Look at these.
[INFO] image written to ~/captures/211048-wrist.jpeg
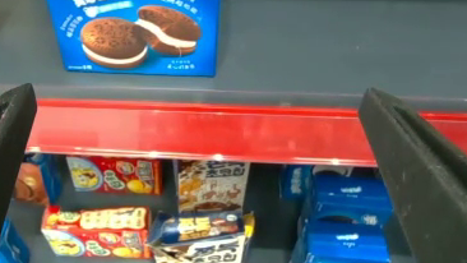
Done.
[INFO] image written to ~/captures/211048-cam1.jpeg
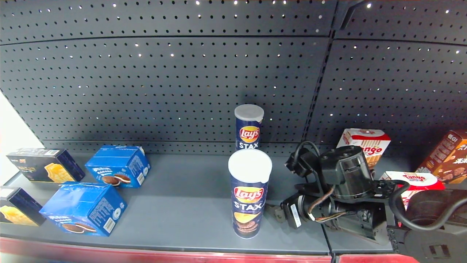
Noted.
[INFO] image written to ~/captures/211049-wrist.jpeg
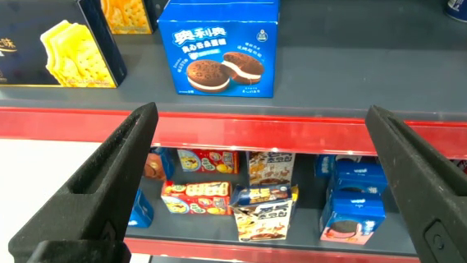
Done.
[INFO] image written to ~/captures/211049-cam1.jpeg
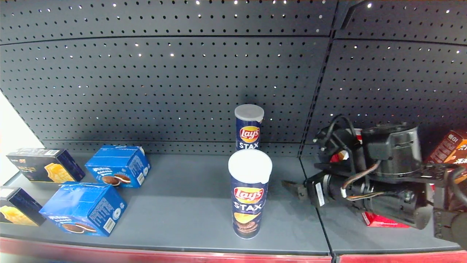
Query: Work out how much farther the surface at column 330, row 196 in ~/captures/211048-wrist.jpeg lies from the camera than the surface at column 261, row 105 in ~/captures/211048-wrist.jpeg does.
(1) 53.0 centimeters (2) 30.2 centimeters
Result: (2) 30.2 centimeters
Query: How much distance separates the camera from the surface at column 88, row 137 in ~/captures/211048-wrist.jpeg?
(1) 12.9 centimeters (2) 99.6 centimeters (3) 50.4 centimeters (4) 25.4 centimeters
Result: (4) 25.4 centimeters
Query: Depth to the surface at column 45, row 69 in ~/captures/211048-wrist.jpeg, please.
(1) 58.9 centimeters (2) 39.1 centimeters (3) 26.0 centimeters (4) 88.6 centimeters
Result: (3) 26.0 centimeters
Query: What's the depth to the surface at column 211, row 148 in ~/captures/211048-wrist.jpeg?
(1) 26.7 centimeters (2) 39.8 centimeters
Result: (1) 26.7 centimeters
